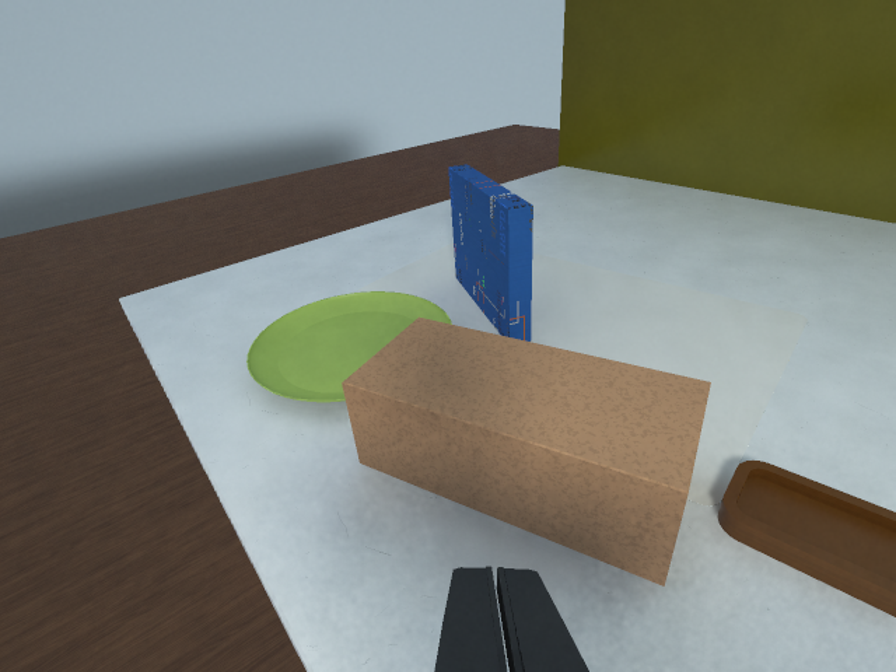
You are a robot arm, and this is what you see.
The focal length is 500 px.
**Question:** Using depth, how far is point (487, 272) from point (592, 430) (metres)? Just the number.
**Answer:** 0.250

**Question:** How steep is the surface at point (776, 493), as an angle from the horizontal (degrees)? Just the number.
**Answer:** 1

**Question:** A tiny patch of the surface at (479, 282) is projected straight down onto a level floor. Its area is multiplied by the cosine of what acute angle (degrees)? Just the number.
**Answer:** 90

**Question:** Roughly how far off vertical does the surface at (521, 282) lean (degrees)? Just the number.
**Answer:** 0

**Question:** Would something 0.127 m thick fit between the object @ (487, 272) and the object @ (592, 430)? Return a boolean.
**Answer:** false

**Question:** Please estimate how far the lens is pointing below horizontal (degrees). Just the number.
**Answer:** 31

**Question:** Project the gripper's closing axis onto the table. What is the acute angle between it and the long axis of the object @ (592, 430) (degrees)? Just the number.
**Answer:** 29

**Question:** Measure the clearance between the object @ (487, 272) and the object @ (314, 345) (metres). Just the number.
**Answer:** 0.042

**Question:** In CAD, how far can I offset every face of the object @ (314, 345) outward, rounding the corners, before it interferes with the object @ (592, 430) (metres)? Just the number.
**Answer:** 0.006

